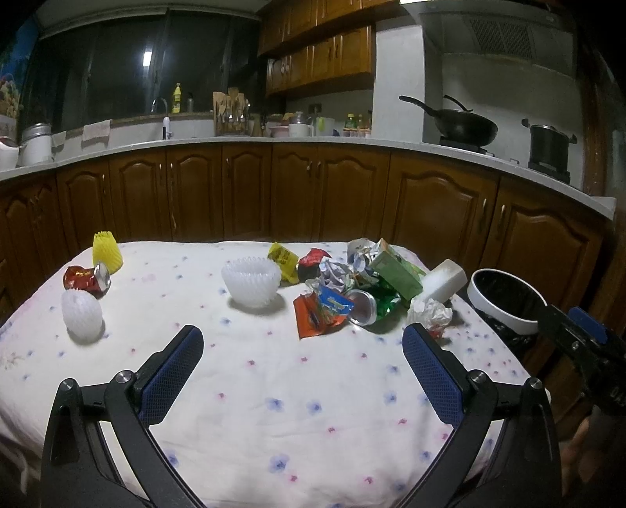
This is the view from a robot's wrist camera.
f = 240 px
Query: Depth estimate for the point at (146, 401), please. No need to be exact.
Result: approximately 2 in
Query: Is it the yellow cup at pixel (107, 251) or the tabletop at pixel (274, 391) that's farther from the camera?
Result: the yellow cup
Query: ok so the point at (134, 226) and the point at (390, 431), which one is further away from the camera in this shot
Result: the point at (134, 226)
Query: The point at (233, 428) vs the point at (257, 201), which is nearer the lens?
Result: the point at (233, 428)
Query: Out of the point at (126, 231) and the point at (140, 304), which is closer in?
Result: the point at (140, 304)
Query: The yellow cup at pixel (107, 251) to the tabletop at pixel (274, 391), how far? No need to be exact.
Result: approximately 16 in
